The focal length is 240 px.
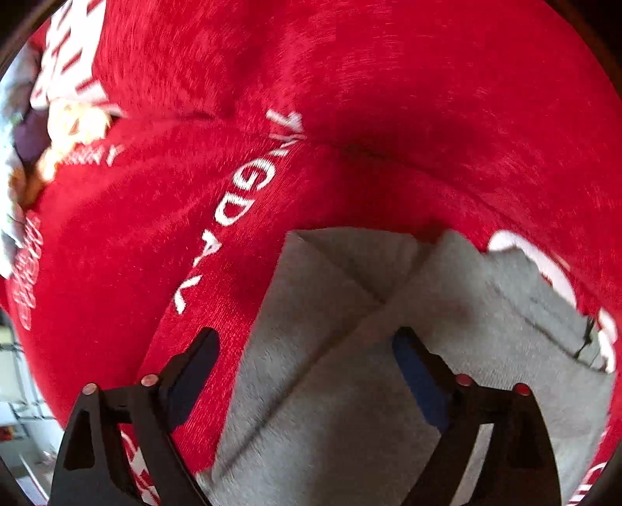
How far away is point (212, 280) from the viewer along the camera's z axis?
160 mm

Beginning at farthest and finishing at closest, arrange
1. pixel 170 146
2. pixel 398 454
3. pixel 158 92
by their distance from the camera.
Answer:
pixel 170 146, pixel 158 92, pixel 398 454

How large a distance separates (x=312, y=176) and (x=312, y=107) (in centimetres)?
5.5

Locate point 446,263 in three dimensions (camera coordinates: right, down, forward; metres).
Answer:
(0.077, -0.001, 0.114)

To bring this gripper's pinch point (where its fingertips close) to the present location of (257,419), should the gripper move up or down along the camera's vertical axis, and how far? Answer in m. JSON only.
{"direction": "down", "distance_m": 0.040}

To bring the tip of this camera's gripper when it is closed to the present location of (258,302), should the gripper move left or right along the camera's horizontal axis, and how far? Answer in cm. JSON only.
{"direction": "left", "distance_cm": 3.0}

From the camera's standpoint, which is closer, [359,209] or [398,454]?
[398,454]

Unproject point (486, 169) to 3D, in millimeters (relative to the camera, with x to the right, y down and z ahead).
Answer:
(94, -50, 90)

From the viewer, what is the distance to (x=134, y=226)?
163 millimetres

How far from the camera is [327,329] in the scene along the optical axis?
0.366 feet

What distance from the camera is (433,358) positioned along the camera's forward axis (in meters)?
0.079

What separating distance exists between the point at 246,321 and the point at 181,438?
0.345ft

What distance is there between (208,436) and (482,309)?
0.620ft

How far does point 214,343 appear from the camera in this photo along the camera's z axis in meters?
0.101

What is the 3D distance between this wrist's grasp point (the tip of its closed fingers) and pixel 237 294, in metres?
0.054

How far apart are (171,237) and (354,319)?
147mm

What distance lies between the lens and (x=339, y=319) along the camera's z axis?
0.112 meters

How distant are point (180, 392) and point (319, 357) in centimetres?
6.5

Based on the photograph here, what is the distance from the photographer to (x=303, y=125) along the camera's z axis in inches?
5.63

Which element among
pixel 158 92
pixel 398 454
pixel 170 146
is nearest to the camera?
pixel 398 454

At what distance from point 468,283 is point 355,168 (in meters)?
0.110

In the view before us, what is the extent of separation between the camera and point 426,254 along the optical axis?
0.122 meters

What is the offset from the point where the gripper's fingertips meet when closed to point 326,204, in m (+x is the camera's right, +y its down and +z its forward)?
(0.013, -0.078, 0.029)

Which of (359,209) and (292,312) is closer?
(292,312)

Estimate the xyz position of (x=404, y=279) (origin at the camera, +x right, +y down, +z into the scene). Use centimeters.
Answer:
(5.3, 0.7, 11.9)

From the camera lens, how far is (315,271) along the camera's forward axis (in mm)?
122
